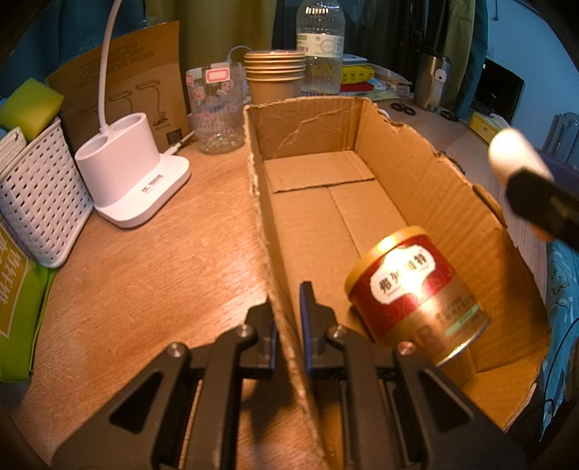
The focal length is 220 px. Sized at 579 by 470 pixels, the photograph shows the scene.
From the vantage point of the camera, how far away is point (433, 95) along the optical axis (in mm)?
363

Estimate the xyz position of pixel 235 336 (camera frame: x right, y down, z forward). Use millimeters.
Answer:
(-19, 38, 74)

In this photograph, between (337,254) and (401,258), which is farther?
(337,254)

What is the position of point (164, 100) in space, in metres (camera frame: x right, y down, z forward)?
(-0.147, -0.159, 0.201)

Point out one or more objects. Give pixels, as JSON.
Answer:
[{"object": "clear glass", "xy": [215, 109]}, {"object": "yellow-green sponge", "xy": [29, 107]}]

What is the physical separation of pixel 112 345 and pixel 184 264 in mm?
84

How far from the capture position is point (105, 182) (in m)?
0.153

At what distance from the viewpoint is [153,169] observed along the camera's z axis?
0.664 ft

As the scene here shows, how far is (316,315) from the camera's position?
8.8 cm

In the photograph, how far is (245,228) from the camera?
0.169m

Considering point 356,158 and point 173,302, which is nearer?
point 173,302

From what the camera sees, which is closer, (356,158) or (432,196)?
(432,196)

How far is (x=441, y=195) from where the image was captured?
0.126m

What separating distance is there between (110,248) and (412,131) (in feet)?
0.889

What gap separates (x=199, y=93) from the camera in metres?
0.180

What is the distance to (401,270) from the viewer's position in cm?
8.2

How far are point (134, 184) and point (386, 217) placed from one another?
0.241 metres

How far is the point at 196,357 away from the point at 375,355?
0.065 metres
